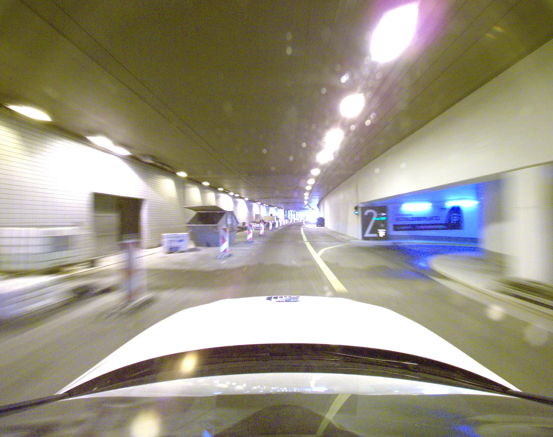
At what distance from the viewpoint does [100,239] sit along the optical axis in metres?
8.23

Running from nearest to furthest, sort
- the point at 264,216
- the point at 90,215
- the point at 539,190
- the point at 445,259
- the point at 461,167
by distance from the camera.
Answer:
the point at 539,190, the point at 461,167, the point at 445,259, the point at 90,215, the point at 264,216

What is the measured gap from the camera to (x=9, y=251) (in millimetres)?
4926

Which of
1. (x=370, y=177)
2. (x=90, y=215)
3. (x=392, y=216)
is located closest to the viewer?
(x=90, y=215)

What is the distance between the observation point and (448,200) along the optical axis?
12604mm

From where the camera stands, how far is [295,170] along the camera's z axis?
1280 cm

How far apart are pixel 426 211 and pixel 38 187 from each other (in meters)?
17.4

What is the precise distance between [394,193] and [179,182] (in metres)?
12.6

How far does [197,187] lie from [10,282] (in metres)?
13.7

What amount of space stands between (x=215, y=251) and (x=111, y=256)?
13.2 ft

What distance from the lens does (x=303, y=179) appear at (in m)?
15.6

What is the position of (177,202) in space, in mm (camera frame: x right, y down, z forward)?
(-6714, -954, 13452)

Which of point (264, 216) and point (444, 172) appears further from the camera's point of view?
point (264, 216)

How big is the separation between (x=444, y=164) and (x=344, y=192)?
11.2 meters

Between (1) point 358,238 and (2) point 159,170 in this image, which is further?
(1) point 358,238

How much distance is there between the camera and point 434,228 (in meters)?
12.7

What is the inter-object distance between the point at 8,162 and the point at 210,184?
498 inches

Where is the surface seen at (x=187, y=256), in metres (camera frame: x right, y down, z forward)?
(-3.85, 1.59, 8.56)

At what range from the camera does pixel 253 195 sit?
2715cm

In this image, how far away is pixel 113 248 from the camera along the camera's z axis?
8.88 meters

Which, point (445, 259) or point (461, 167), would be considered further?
point (445, 259)

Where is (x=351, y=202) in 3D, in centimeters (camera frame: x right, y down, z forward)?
(513, -103, 1492)

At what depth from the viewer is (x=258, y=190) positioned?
21815mm
